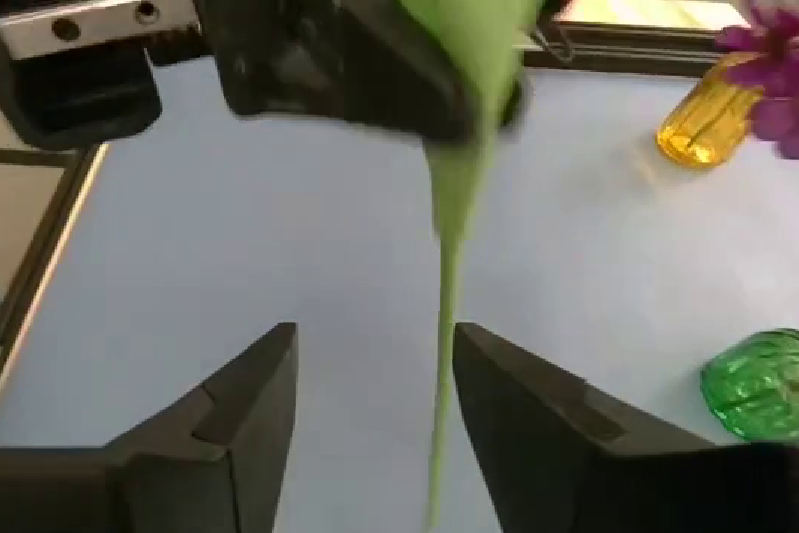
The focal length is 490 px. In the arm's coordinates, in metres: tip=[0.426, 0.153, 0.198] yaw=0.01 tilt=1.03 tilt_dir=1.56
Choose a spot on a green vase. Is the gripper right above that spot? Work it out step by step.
Green vase: pixel (760, 384)
Going straight down, the gripper lands at: (349, 524)
Offset right in the image: about 0.246 m
Offset up in the image: about 0.069 m
Image right, in the arm's axes = (cos(yaw), sin(yaw)) = (cos(0.01), sin(0.01)) = (1.000, 0.010)
Image up, in the arm's axes = (-sin(yaw), cos(yaw)) = (-0.010, 1.000)
Move = offset right * image right + offset up * image up = 0.246 * (1.000, 0.010) + 0.069 * (-0.010, 1.000) = (0.245, 0.071) m
Goal = tip + move = (0.426, 0.153) + (0.245, 0.071) = (0.671, 0.224) m
Distance to move = sqrt(0.245^2 + 0.071^2) = 0.255 m
Lined up (within 0.02 m)? 0.255 >= 0.02, so no
